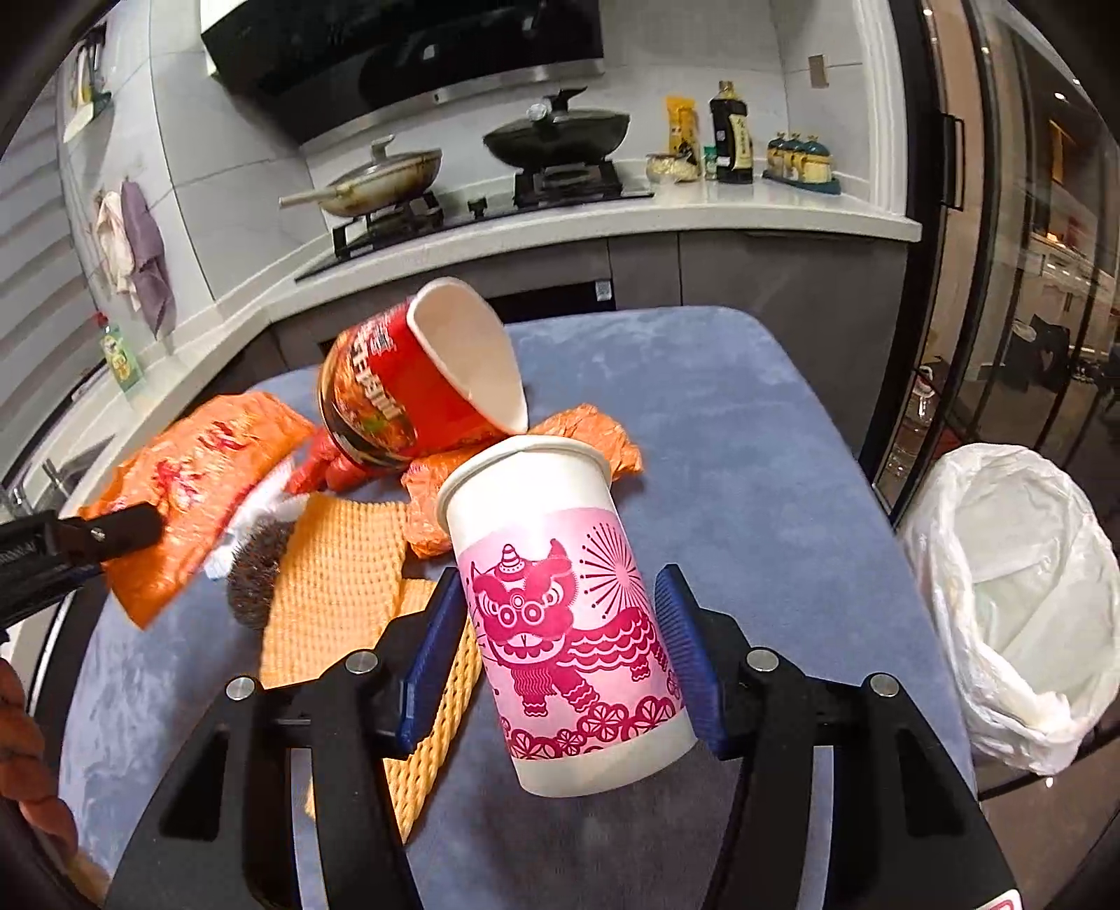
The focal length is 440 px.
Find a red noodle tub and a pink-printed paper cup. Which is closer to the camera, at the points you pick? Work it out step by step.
Red noodle tub: at (391, 391), depth ≈ 21.4 cm
Pink-printed paper cup: at (561, 610), depth ≈ 8.8 cm
Depths: 8.8 < 21.4
Closer to the camera: pink-printed paper cup
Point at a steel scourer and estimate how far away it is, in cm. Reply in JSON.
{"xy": [250, 566], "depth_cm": 20.9}
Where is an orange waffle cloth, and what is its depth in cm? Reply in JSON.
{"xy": [337, 589], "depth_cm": 19.0}
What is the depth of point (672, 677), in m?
0.09
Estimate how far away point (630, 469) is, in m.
0.23
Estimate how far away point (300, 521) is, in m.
0.21
